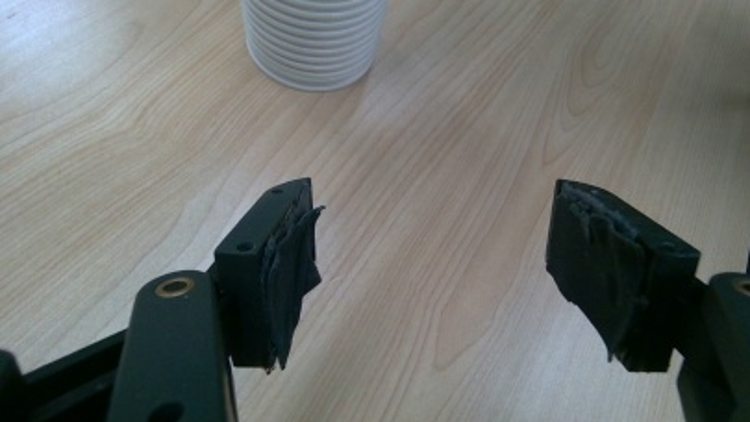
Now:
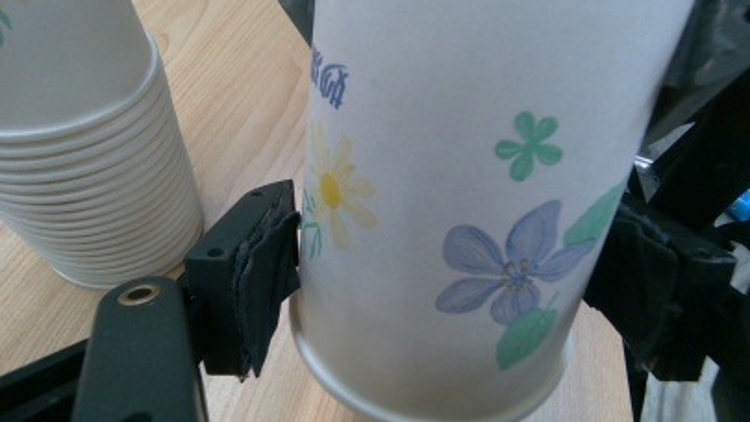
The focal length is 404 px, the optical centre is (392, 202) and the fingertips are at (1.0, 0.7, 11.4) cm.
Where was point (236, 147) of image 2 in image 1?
[412, 0]
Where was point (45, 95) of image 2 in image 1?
out of view
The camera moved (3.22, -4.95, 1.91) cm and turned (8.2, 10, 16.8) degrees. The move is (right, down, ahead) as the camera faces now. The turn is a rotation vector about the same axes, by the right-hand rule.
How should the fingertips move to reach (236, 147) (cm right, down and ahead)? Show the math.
Same point in image 1: (412, 0)
Lens distortion: small
Without the rotation = (412, 0) rotated by (-8.2, -10, -16.8) degrees = (294, 77)
Disparity in y = 77 - 147 = -70 px
Pixels from centre = 77 - 202 = -125 px
Depth = (focal length · move down - pixels from centre · move ahead) / disparity = (404 · (-4.95) - (-125) · 1.91) / (-70) = (-1999.8 - (-238.75)) / (-70) = -1761.05 / (-70) = 25.2 cm
Right of the camera = (x - centre x) · depth / focal length = (236 - 392) · 25.2 / 404 = -9.7 cm
Down from the camera = (y - centre y) · depth / focal length = (147 - 202) · 25.2 / 404 = -3.4 cm
From the fingertips = (right, down, depth) - fingertips = (-9.7, -3.4, 25.2) - (1.0, 0.7, 11.4) = (-10.7, -4.1, 13.8) cm
Between the fingers? no
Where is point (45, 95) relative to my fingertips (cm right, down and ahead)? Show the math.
Same point in image 1: out of view, so can't triangulate
Estimated depth ≈ 11.1 cm
Right of the camera ≈ -9.7 cm
Down from the camera ≈ -3.0 cm
From the fingertips = (right, down, depth) - fingertips = (-9.7, -3.0, 11.1) - (1.0, 0.7, 11.4) = (-10.7, -3.7, -0.3) cm
Between the fingers? no
